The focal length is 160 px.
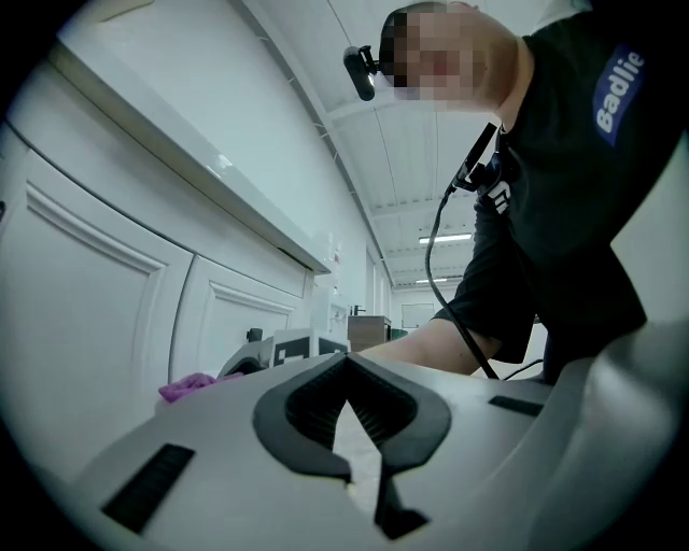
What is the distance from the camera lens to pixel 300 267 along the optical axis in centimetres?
45.6

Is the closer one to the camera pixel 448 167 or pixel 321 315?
pixel 321 315

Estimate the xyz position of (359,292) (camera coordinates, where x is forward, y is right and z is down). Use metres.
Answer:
(2.678, 0.247, 0.282)

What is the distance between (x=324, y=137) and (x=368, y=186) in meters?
1.247

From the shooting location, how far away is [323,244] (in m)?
1.272

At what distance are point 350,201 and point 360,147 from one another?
900mm

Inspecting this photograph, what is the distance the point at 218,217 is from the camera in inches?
8.94

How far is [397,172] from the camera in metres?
2.473

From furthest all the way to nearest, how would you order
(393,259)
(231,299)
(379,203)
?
(393,259) → (379,203) → (231,299)

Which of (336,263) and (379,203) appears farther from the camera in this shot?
(379,203)

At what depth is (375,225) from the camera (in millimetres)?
3594

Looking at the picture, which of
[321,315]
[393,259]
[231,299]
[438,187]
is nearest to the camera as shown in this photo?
[231,299]

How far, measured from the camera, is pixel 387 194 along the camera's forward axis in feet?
9.703

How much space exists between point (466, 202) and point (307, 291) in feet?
11.608

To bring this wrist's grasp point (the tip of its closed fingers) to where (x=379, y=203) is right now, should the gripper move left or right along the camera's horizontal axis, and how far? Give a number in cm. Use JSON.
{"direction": "right", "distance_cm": 73.9}

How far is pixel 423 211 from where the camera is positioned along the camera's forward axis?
2.928 metres

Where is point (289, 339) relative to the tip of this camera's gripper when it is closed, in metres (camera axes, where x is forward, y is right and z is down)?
(0.042, -0.063, 0.011)

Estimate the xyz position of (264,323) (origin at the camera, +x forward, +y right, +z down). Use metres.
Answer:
(0.315, -0.168, 0.102)

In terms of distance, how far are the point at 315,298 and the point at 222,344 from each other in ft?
2.692

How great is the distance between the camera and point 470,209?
2.715 m

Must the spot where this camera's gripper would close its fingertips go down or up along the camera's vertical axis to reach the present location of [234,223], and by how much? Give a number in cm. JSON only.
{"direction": "up", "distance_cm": 14.9}

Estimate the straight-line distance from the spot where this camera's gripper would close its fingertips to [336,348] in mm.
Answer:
57

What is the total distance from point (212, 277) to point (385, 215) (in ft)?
11.297

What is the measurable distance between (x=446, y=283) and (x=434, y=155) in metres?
4.138

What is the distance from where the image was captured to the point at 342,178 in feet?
8.051

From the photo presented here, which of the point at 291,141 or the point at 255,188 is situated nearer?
the point at 255,188

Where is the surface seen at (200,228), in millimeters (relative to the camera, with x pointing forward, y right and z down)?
(200, -223, -73)
